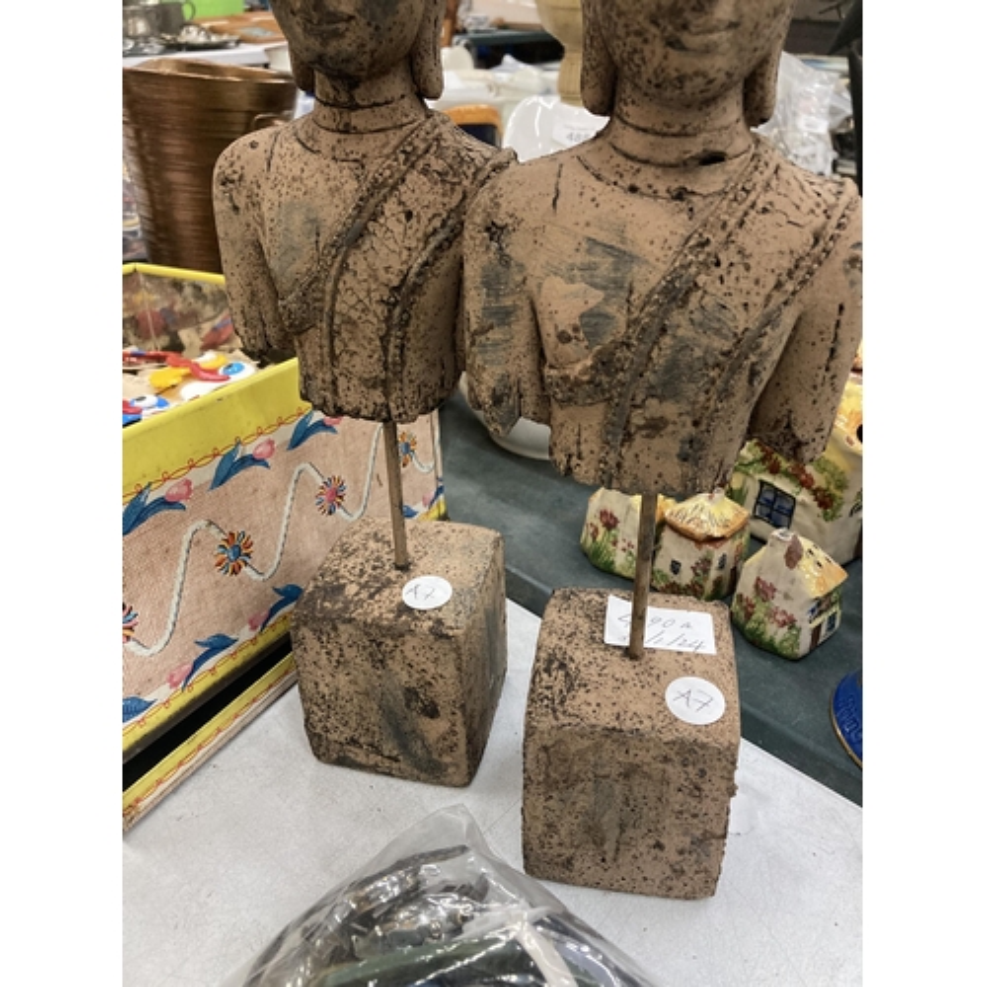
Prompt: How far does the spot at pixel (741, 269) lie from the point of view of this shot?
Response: 52.6 centimetres

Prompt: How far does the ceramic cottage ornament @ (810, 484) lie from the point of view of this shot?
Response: 85.2 centimetres

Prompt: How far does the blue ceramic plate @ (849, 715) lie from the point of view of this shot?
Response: 75.3 centimetres

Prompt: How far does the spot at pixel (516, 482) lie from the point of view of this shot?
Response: 97.8 centimetres

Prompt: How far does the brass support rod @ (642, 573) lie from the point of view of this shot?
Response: 62.7 centimetres

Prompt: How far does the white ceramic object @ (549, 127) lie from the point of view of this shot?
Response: 96.0 centimetres

